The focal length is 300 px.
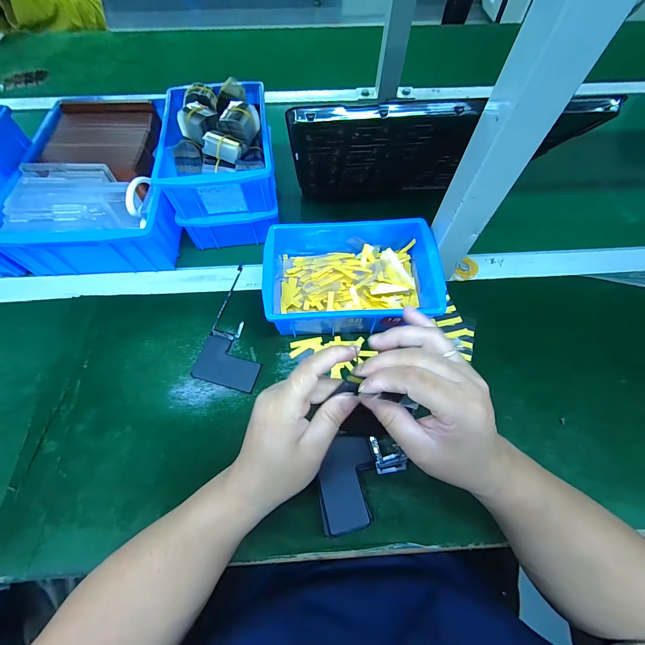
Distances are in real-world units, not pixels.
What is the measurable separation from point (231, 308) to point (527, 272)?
0.414 meters

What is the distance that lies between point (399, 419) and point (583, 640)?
0.872ft

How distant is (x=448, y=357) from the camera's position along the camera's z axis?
0.208 meters

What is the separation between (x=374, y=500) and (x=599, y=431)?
26.0 cm

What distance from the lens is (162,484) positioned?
0.306 meters

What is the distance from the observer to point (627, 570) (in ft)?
0.699

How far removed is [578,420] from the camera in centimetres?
33.0

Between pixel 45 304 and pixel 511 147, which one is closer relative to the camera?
pixel 511 147

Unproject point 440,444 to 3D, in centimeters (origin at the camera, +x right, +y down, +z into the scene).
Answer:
(7.5, 7.8, 19.1)

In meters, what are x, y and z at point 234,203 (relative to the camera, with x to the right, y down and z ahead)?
(-0.109, -0.149, 0.373)

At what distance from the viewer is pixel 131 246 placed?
14.74 inches

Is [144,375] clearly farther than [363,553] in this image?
Yes

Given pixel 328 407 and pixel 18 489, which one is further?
pixel 18 489

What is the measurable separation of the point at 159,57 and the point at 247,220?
2.168 feet

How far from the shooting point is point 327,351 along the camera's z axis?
8.28 inches

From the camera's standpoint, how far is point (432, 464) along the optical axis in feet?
0.639

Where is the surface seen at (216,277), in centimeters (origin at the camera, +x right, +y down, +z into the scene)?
(-14.9, -6.4, 42.1)

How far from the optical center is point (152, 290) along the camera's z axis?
0.407m

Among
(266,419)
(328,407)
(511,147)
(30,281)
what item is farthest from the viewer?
(30,281)

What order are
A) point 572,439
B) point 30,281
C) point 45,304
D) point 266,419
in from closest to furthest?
point 266,419 → point 572,439 → point 45,304 → point 30,281

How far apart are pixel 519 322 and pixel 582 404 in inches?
4.33

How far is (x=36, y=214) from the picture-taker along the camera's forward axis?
37.4 cm

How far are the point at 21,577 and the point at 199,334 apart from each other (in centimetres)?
26.5
